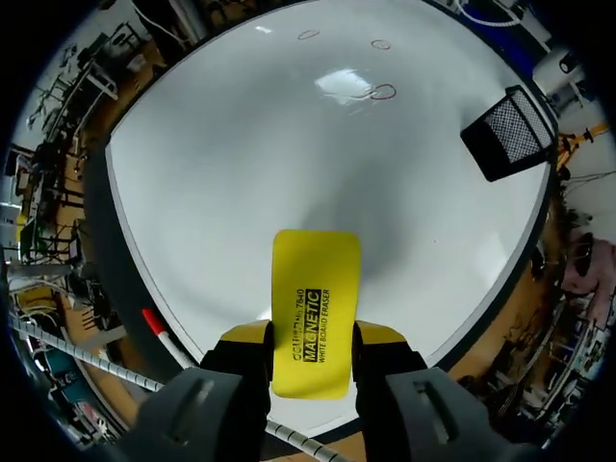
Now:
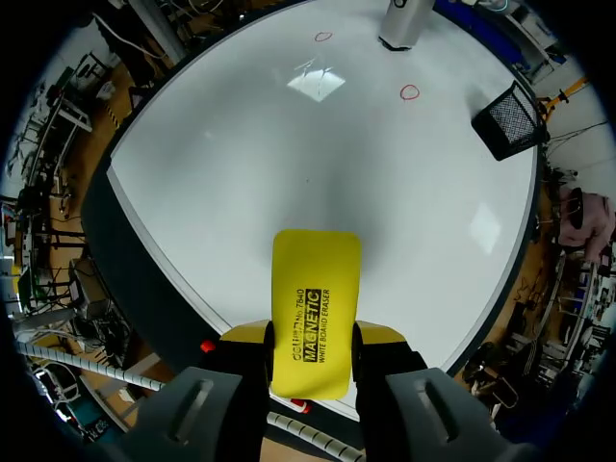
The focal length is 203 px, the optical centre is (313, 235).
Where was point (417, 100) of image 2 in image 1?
[392, 101]
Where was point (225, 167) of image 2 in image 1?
[182, 159]
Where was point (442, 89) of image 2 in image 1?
[430, 92]
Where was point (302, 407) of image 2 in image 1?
hidden
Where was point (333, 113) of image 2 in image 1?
[285, 111]
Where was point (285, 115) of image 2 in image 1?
[240, 113]
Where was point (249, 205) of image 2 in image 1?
[190, 195]
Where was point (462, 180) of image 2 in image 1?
[428, 196]
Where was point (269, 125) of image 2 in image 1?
[224, 122]
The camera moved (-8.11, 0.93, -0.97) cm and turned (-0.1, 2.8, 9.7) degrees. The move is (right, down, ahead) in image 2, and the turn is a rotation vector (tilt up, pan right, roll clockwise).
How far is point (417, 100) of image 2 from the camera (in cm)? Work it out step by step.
Match in image 1: (392, 101)
Lens distortion: too large to triangulate
Estimated depth: about 19.1 cm
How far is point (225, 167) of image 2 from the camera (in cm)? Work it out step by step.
Match in image 1: (182, 159)
Lens distortion: too large to triangulate
Estimated depth: about 18.7 cm
